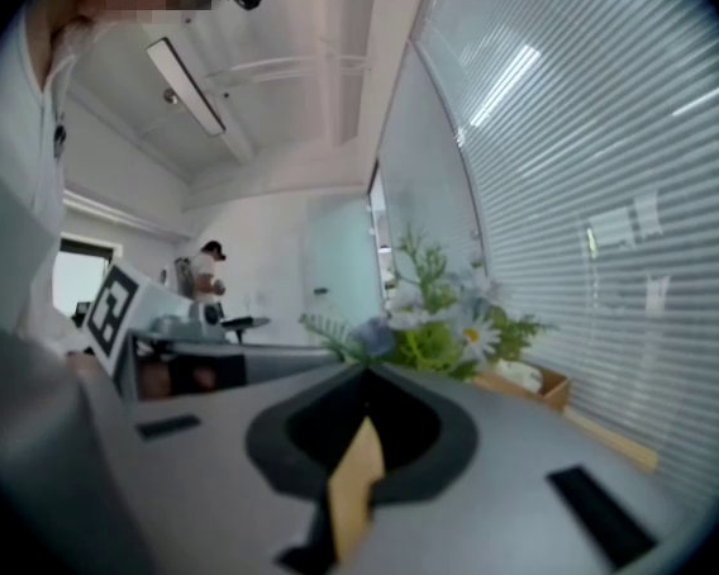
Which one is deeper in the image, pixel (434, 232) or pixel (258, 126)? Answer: pixel (258, 126)
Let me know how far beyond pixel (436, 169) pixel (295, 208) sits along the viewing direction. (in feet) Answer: 5.7 ft
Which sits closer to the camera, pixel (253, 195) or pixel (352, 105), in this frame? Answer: pixel (352, 105)
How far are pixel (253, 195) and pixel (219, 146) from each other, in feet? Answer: 3.5 ft
